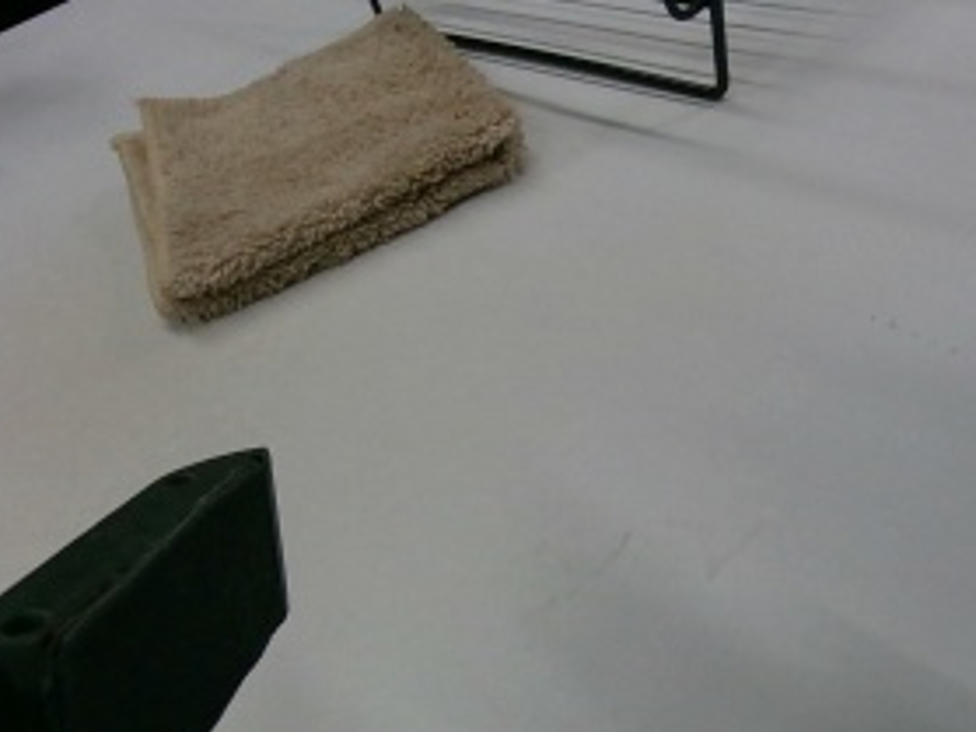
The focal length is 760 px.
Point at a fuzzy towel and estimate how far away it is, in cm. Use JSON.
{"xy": [285, 169], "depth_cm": 25.4}
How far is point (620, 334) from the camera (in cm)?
19.1
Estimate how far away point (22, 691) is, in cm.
5.6
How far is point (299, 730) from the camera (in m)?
0.14
